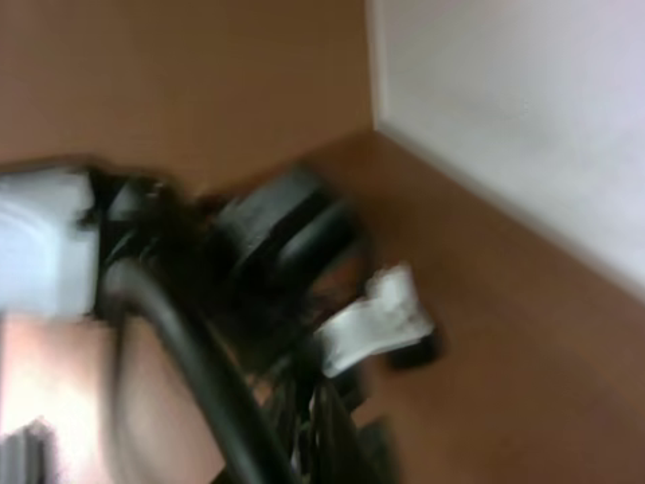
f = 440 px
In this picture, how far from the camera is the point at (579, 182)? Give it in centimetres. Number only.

58.3

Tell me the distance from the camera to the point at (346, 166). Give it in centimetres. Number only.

86.9

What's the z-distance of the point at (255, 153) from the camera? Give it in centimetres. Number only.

87.4

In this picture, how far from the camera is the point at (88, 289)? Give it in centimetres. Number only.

19.7

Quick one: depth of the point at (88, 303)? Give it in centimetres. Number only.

20.0

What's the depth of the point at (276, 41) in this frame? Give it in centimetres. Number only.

76.6

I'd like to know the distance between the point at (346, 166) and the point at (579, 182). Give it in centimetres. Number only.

41.6

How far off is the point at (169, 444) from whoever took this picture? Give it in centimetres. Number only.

49.7

